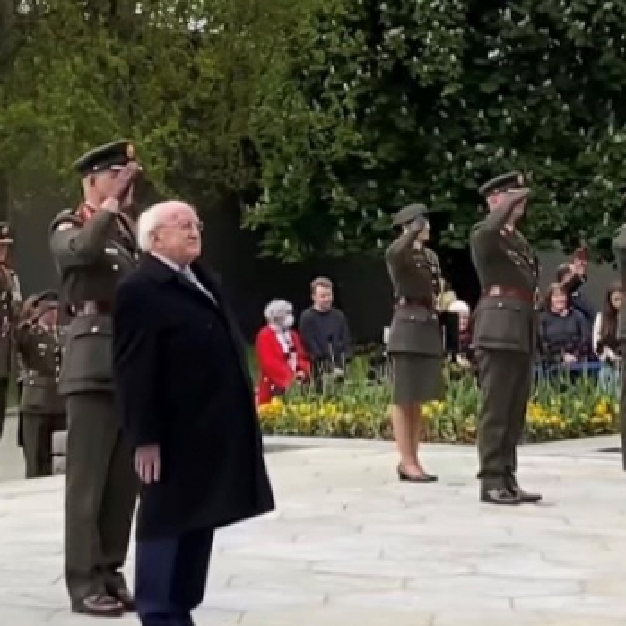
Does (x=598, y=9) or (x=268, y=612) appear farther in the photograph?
(x=598, y=9)

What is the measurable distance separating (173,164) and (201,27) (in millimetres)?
1732

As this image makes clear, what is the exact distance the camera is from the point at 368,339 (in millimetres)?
34176

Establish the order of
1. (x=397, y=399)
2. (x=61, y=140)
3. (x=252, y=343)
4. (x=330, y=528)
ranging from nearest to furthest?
(x=330, y=528) < (x=397, y=399) < (x=61, y=140) < (x=252, y=343)

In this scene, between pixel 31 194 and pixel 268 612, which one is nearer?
pixel 268 612

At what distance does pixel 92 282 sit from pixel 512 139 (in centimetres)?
1852

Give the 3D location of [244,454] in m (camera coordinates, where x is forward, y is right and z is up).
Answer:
(6.84, -0.23, -0.48)

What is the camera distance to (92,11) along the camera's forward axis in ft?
77.8

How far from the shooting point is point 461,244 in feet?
86.6

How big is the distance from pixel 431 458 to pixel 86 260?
22.6 ft

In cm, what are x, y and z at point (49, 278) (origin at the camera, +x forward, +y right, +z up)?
(2841, -370, 48)

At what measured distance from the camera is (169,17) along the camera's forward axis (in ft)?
79.4

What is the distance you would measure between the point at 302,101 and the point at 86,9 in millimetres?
3797

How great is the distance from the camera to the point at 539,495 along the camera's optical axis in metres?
11.9

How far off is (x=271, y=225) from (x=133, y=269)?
21569mm

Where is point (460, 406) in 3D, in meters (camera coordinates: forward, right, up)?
(16.09, 1.18, -0.75)

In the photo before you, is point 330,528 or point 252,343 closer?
point 330,528

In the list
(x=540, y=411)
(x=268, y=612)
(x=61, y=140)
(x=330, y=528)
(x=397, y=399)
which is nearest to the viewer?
(x=268, y=612)

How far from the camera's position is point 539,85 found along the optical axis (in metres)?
26.0

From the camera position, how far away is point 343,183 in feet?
89.4

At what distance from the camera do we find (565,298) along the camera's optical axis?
745 inches

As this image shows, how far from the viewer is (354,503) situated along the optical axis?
1194 cm

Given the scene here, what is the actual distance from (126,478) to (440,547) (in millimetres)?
2359
